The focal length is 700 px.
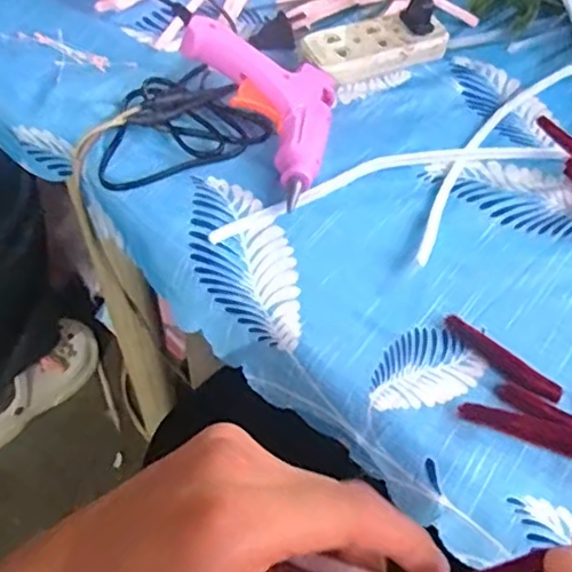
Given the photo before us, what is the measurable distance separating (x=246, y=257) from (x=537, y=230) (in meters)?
0.188

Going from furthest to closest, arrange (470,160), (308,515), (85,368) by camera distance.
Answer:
(85,368) > (470,160) > (308,515)

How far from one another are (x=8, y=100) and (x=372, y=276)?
0.283m

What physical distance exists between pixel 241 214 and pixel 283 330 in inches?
3.41

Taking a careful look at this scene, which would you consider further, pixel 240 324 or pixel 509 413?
pixel 240 324

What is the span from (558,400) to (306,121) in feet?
0.753

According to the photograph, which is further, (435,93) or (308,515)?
(435,93)

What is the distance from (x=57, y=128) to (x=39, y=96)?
0.031 metres

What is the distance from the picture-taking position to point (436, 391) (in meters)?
0.370

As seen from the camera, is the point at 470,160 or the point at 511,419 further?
the point at 470,160

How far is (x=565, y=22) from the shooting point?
1.806ft

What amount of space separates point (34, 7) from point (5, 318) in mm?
528

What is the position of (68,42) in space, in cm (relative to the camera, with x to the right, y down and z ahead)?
(-15.9, -17.7, 51.9)

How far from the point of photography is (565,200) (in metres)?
0.458

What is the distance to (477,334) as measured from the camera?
39.3 centimetres

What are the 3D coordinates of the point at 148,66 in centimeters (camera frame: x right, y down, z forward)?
(-9.9, -15.8, 51.0)

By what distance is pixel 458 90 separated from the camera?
52.1 centimetres

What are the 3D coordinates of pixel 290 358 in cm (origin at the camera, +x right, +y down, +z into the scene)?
(0.2, 4.0, 38.5)

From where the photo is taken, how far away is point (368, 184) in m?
0.454

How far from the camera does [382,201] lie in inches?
17.62

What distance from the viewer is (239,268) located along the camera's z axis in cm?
41.1

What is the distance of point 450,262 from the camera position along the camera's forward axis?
42.0 centimetres

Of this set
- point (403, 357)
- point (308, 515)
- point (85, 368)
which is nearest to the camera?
point (308, 515)
